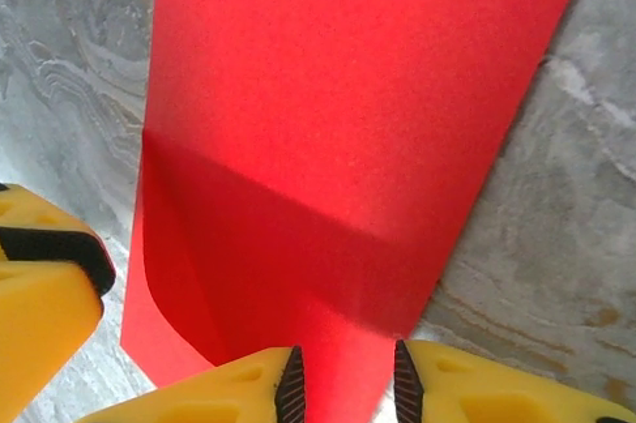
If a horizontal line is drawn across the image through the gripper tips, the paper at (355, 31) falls above it.
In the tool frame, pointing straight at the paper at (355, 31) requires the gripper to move up.
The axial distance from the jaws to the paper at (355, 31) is 0.028 m.
